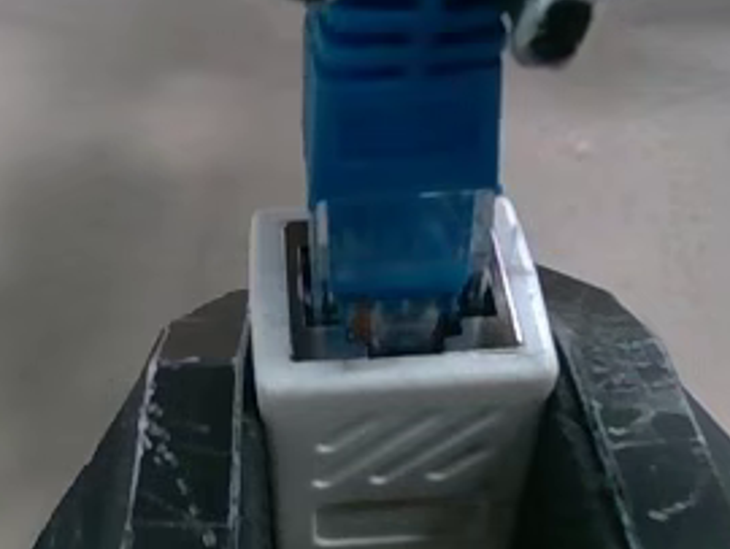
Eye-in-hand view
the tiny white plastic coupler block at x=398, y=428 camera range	3.0 inches.
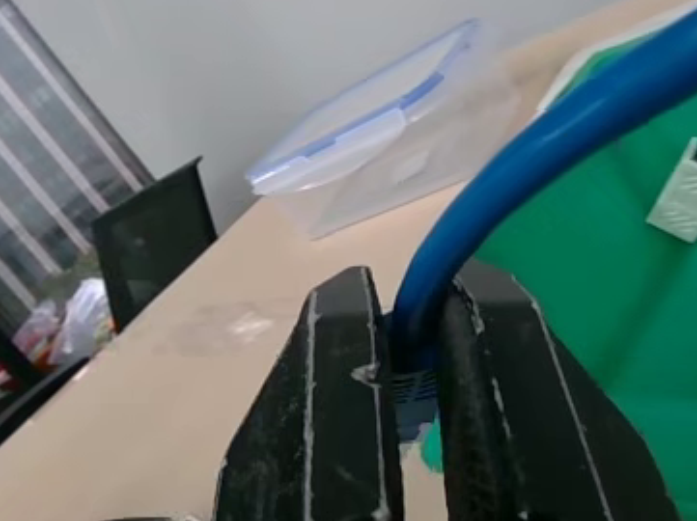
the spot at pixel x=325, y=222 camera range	23.4 inches.
